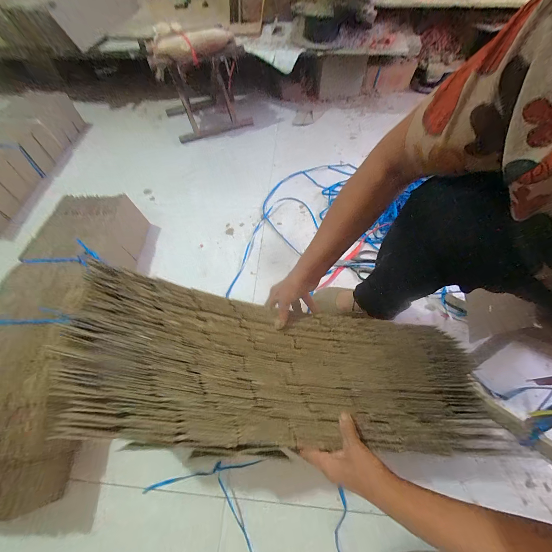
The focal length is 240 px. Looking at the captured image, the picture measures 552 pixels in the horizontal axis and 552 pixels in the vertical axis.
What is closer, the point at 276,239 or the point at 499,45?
the point at 499,45

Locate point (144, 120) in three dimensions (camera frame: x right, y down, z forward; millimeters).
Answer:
(-594, -702, 1086)

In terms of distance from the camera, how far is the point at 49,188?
2.998 ft

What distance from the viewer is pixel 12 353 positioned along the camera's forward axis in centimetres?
48.8

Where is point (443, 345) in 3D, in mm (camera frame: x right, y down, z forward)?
(309, 128, 445)

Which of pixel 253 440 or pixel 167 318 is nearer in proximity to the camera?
pixel 253 440

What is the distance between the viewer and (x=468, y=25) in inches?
44.64

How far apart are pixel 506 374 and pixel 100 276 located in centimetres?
97.7

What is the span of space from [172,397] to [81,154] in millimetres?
1190

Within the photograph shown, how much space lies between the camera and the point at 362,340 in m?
0.444

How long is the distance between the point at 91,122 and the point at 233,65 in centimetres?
75.5

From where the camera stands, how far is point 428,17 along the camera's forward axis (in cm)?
109.6

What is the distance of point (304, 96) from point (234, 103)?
0.436 meters

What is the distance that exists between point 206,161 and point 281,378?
1218mm

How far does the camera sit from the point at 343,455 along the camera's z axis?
1.086 feet

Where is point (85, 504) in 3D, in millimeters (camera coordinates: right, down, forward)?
(-373, 447, 472)

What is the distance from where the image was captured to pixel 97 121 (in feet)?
3.754

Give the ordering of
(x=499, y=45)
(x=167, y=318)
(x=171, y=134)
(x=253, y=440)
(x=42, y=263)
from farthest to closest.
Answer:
(x=171, y=134) > (x=42, y=263) > (x=167, y=318) > (x=253, y=440) > (x=499, y=45)

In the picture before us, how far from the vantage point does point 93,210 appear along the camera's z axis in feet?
2.245

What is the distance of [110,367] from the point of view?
1.273 ft

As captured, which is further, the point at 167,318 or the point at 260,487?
the point at 260,487

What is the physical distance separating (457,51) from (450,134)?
61.11 inches

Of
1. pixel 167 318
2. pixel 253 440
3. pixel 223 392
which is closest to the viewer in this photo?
pixel 253 440
